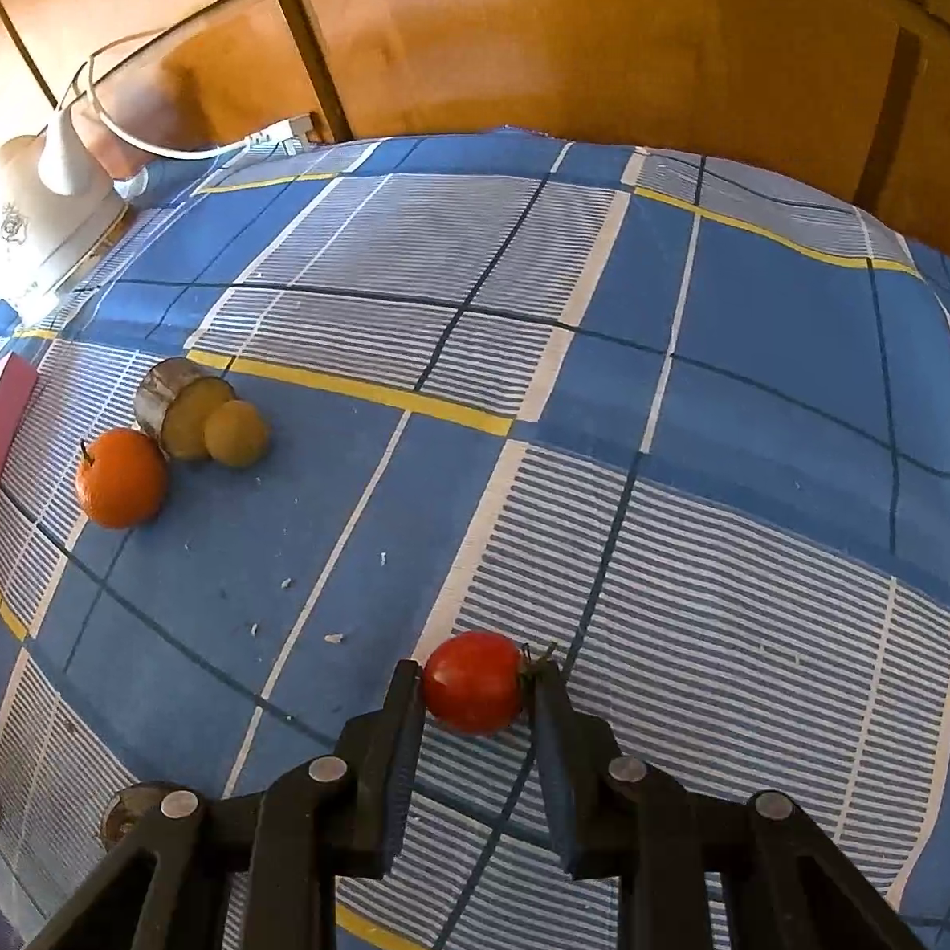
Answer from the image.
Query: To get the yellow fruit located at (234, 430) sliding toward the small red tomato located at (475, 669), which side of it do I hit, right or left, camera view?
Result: Left
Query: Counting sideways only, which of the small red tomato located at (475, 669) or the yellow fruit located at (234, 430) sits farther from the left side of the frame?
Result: The small red tomato
